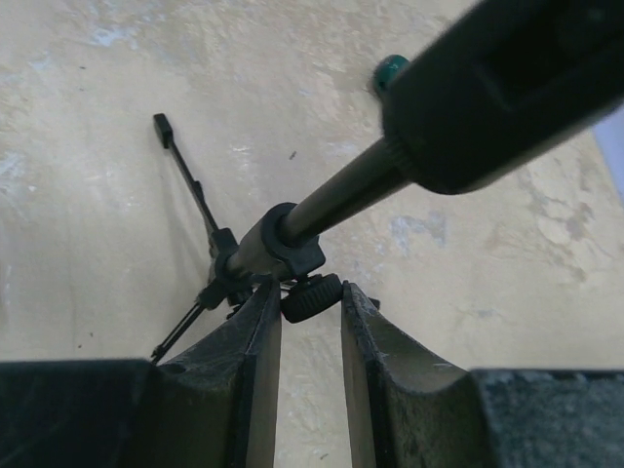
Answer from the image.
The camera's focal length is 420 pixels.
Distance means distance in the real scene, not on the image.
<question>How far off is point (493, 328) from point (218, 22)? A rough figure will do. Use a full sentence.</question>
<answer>Between point (218, 22) and point (493, 328), the distance is 0.33 meters.</answer>
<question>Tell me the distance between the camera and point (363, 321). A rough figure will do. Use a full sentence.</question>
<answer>From the viewpoint of this photo, point (363, 321) is 0.11 meters away.</answer>
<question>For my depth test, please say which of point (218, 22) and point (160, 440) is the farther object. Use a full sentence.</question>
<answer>From the camera's viewpoint, the farther of point (218, 22) and point (160, 440) is point (218, 22).</answer>
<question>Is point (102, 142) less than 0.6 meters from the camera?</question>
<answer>yes</answer>
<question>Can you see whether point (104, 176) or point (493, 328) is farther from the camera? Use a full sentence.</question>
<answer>Comparing how far point (104, 176) and point (493, 328) are from the camera, the farther is point (493, 328).</answer>
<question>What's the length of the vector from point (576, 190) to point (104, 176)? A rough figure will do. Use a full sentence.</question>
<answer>Measured point to point, point (576, 190) and point (104, 176) are 0.43 meters apart.</answer>
